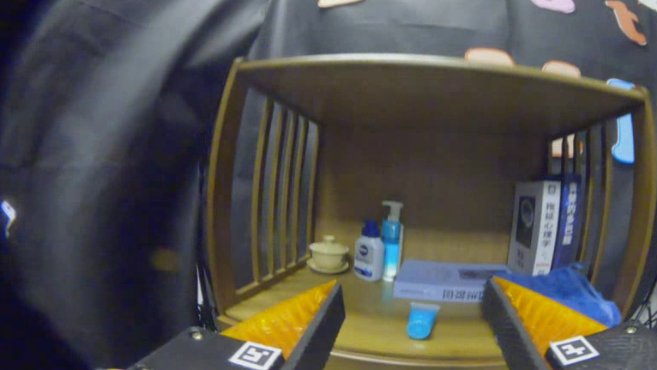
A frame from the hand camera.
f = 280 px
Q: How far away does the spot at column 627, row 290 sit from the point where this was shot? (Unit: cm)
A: 16.7 cm
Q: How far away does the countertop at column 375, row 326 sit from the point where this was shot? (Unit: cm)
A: 35.1 cm
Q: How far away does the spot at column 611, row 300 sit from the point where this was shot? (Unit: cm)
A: 19.3 cm
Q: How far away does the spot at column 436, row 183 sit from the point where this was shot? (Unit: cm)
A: 58.5 cm
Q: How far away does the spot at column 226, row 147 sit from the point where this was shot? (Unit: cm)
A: 36.3 cm
